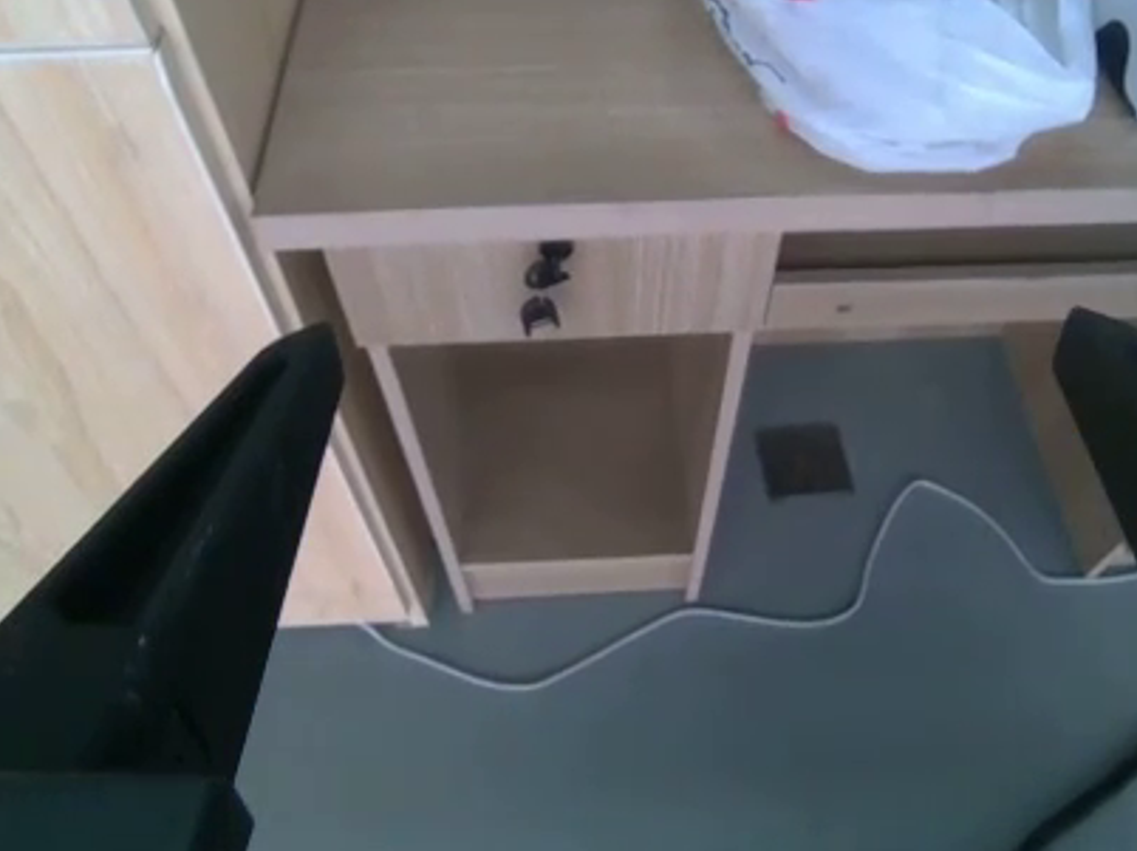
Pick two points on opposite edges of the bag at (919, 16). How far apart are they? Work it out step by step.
True size: about 24.6 cm
Endpoints: (711, 16), (1090, 16)
Size in the image = 1090 - 711 = 379 px
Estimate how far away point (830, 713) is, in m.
1.07
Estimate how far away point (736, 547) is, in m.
1.18
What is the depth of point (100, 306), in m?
0.60
